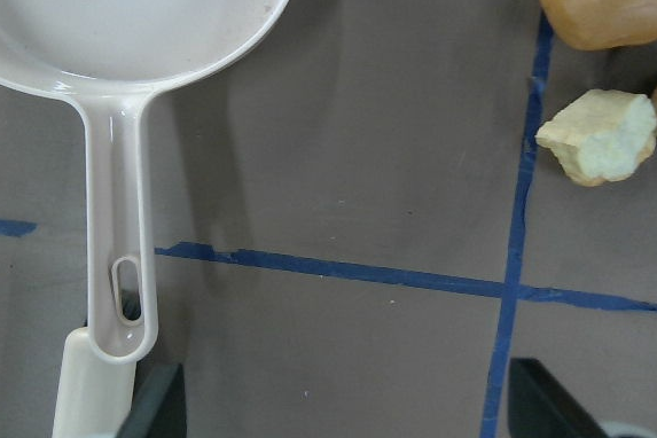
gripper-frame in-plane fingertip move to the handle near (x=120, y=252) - left by 101 millimeters / up by 11 millimeters
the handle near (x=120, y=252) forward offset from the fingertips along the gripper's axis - 103 millimeters
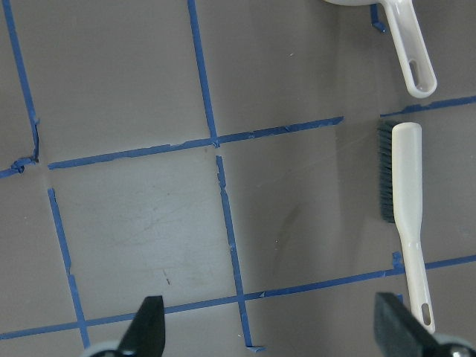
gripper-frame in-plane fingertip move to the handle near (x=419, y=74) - right by 200 millimeters / up by 154 millimeters
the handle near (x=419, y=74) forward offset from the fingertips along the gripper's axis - 274 millimeters
